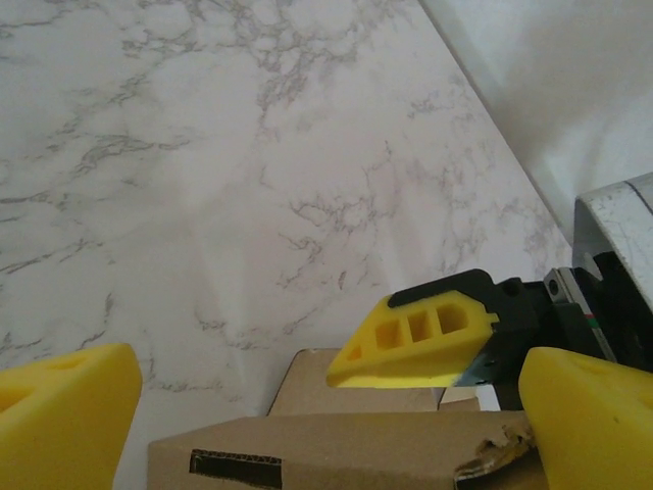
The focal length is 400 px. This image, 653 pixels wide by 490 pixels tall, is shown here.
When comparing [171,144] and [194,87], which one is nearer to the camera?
[171,144]

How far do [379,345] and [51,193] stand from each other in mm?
162

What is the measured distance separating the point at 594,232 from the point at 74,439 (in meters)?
0.119

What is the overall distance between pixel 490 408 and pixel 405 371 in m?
0.248

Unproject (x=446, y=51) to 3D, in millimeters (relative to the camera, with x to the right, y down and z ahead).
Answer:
(165, -261, 541)

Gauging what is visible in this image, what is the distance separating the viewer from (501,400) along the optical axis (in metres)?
0.173

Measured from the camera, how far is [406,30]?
48.1 centimetres

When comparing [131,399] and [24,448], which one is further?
[131,399]

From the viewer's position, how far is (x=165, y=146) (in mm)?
227

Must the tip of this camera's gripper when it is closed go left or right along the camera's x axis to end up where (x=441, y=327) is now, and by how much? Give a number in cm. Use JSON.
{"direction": "right", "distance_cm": 4.3}

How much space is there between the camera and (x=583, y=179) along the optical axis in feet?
1.979

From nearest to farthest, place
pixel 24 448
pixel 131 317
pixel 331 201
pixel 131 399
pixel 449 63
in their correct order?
pixel 24 448 < pixel 131 399 < pixel 131 317 < pixel 331 201 < pixel 449 63

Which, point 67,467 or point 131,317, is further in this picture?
point 131,317

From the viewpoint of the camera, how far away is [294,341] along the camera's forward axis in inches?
9.47

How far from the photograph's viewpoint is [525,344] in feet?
0.469

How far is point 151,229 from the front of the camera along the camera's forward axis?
20.7 centimetres

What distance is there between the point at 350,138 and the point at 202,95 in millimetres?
132

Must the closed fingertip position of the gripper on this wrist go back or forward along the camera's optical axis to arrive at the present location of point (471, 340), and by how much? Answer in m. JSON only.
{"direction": "forward", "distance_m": 0.039}

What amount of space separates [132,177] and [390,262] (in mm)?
197

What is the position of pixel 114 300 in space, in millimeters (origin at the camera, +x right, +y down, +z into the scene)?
(-98, 27, 185)

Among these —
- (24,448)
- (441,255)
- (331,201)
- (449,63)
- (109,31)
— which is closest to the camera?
(24,448)

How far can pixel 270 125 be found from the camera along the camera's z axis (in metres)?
0.286

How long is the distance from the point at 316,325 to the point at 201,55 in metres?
0.193

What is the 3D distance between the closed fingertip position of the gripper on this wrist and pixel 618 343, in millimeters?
96

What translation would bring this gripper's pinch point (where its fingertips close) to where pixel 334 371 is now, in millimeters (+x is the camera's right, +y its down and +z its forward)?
(2, 18, 52)

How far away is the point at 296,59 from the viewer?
0.327 meters

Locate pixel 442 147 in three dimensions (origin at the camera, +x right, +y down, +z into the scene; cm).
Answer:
(13.0, -10.6, 44.3)
